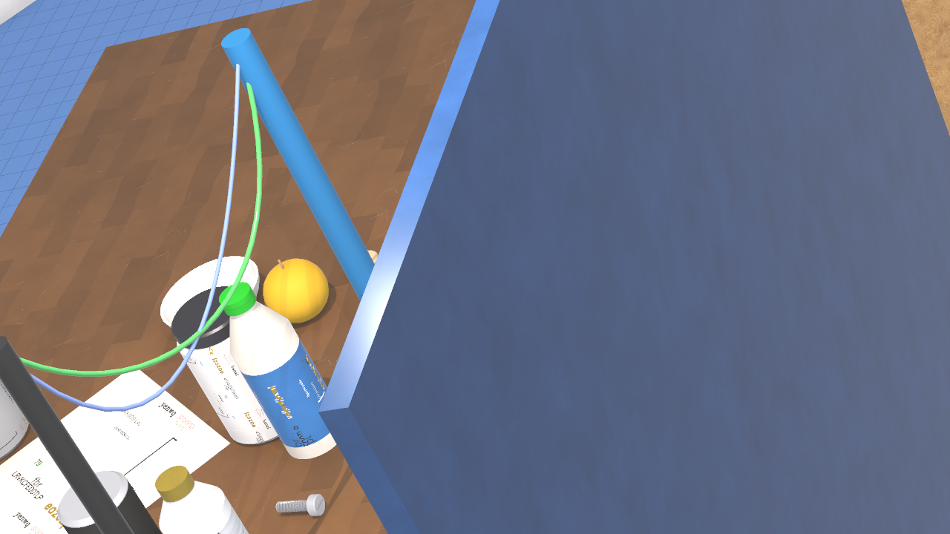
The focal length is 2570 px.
the bolt located at (308, 505) vs the spot at pixel (242, 99) nearer camera: the bolt located at (308, 505)
camera depth of the bottle located at (278, 373): 2.24 m
the spot at pixel (47, 21) depth value: 4.82 m
